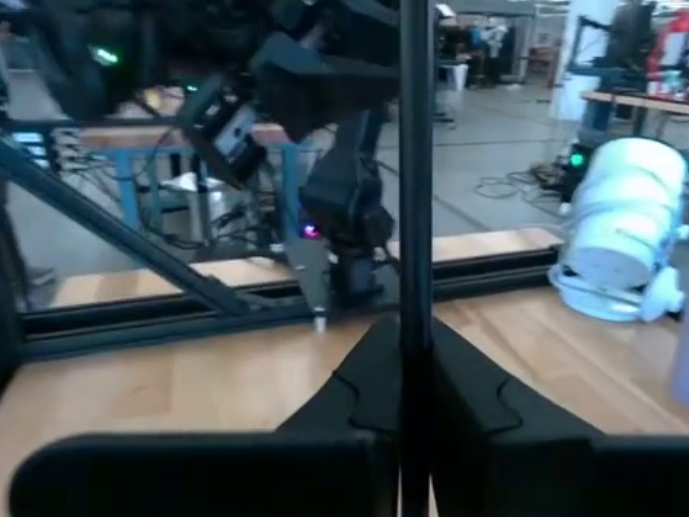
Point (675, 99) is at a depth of 2.915 m.
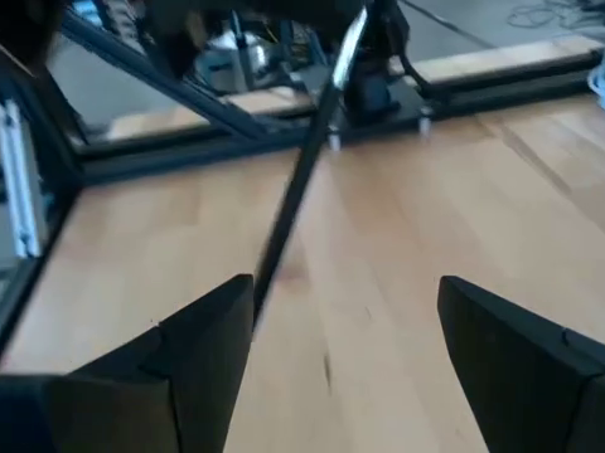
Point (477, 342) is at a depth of 0.085 m.
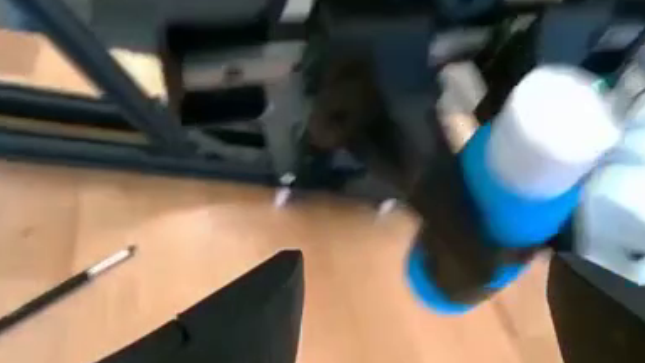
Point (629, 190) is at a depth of 0.490 m.
